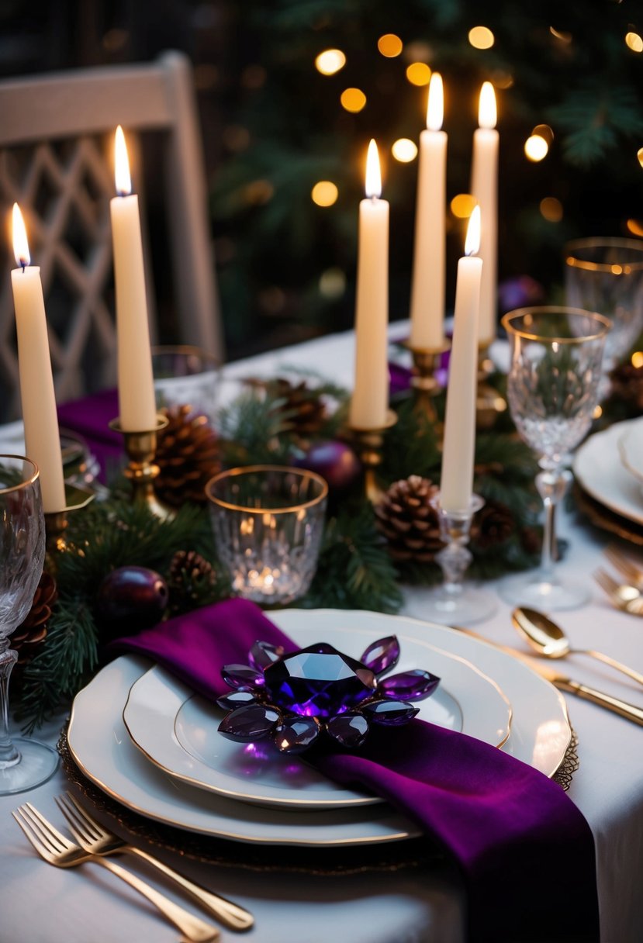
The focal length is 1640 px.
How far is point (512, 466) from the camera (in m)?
1.264
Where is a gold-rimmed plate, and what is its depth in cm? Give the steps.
Location: (284, 775)
Edges: (140, 747), (504, 696)
Apparent span = sqrt((504 - 140)^2 + (747 - 696)^2) = 368 px
Physical span: about 20.5 cm
Distance from the camera = focal length * physical span / apparent span = 1640 * 20.5 / 368 = 91.4 cm
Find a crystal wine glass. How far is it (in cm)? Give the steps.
Location: (552, 419)
Edges: (544, 606), (555, 306)
Apparent span = sqrt((555 - 544)^2 + (606 - 306)^2) = 300 px
Physical span: about 20.9 cm
Distance from the camera = focal length * physical span / apparent span = 1640 * 20.9 / 300 = 114.3 cm
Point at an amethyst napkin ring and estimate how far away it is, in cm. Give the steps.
Location: (319, 694)
Edges: (219, 703), (437, 682)
Apparent span = sqrt((437 - 219)^2 + (703 - 682)^2) = 219 px
Physical span: about 12.1 cm
Distance from the camera = focal length * physical span / apparent span = 1640 * 12.1 / 219 = 90.6 cm
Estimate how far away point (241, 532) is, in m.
1.065
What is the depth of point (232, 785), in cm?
85.6
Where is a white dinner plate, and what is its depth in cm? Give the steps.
Location: (285, 824)
Edges: (86, 772), (565, 707)
Apparent span = sqrt((565 - 86)^2 + (772 - 707)^2) = 483 px
Physical span: about 26.5 cm
Distance from the camera = focal length * physical span / apparent span = 1640 * 26.5 / 483 = 90.0 cm
